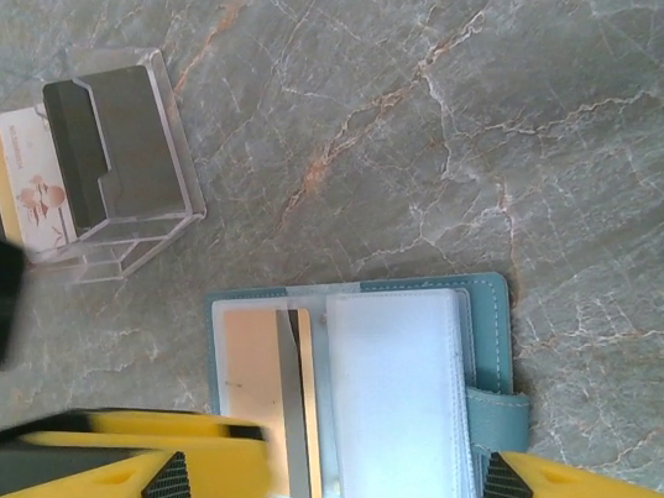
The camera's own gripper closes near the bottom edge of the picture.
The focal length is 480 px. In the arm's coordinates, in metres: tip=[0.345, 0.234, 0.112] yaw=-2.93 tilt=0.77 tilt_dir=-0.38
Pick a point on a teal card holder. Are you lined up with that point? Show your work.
Teal card holder: at (490, 321)
Spot straight below the gripper: (492, 390)
Gap right in the picture ≈ -0.005 m
Gap up in the picture ≈ 0.021 m
Picture right, in the arm's axes = (cos(yaw), sin(yaw)) = (cos(-2.93), sin(-2.93)) = (-0.978, -0.210)
Picture up, in the arm's axes = (-sin(yaw), cos(yaw)) = (0.210, -0.978)
Move = gap right · picture right + gap up · picture up = -0.005 · (-0.978, -0.210) + 0.021 · (0.210, -0.978) = (0.009, -0.019) m
Target = tip + move = (0.345, 0.234) + (0.009, -0.019) = (0.354, 0.215) m
Length of the move = √(0.009² + (-0.019)²) = 0.021 m
Lined up (within 0.02 m)? 0.021 ≥ 0.02, so no
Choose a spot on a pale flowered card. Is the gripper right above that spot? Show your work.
Pale flowered card: at (32, 185)
Spot straight below the gripper: (492, 390)
Gap right in the picture ≈ -0.241 m
Gap up in the picture ≈ 0.086 m
Picture right, in the arm's axes = (cos(yaw), sin(yaw)) = (cos(-2.93), sin(-2.93)) = (-0.978, -0.210)
Picture up, in the arm's axes = (-sin(yaw), cos(yaw)) = (0.210, -0.978)
Move = gap right · picture right + gap up · picture up = -0.241 · (-0.978, -0.210) + 0.086 · (0.210, -0.978) = (0.254, -0.033) m
Target = tip + move = (0.345, 0.234) + (0.254, -0.033) = (0.599, 0.201) m
Length of the move = √(0.254² + (-0.033)²) = 0.256 m
Lined up (within 0.02 m)? 0.256 ≥ 0.02, so no
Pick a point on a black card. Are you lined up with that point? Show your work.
Black card: at (106, 130)
Spot straight below the gripper: (492, 390)
Gap right in the picture ≈ -0.201 m
Gap up in the picture ≈ 0.114 m
Picture right, in the arm's axes = (cos(yaw), sin(yaw)) = (cos(-2.93), sin(-2.93)) = (-0.978, -0.210)
Picture up, in the arm's axes = (-sin(yaw), cos(yaw)) = (0.210, -0.978)
Move = gap right · picture right + gap up · picture up = -0.201 · (-0.978, -0.210) + 0.114 · (0.210, -0.978) = (0.221, -0.069) m
Target = tip + move = (0.345, 0.234) + (0.221, -0.069) = (0.566, 0.165) m
Length of the move = √(0.221² + (-0.069)²) = 0.232 m
Lined up (within 0.02 m)? 0.232 ≥ 0.02, so no
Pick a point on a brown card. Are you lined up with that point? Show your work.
Brown card: at (249, 383)
Spot straight below the gripper: (492, 390)
Gap right in the picture ≈ -0.117 m
Gap up in the picture ≈ -0.015 m
Picture right, in the arm's axes = (cos(yaw), sin(yaw)) = (cos(-2.93), sin(-2.93)) = (-0.978, -0.210)
Picture up, in the arm's axes = (-sin(yaw), cos(yaw)) = (0.210, -0.978)
Move = gap right · picture right + gap up · picture up = -0.117 · (-0.978, -0.210) + (-0.015) · (0.210, -0.978) = (0.111, 0.039) m
Target = tip + move = (0.345, 0.234) + (0.111, 0.039) = (0.456, 0.273) m
Length of the move = √(0.111² + 0.039²) = 0.118 m
Lined up (within 0.02 m)? 0.118 ≥ 0.02, so no
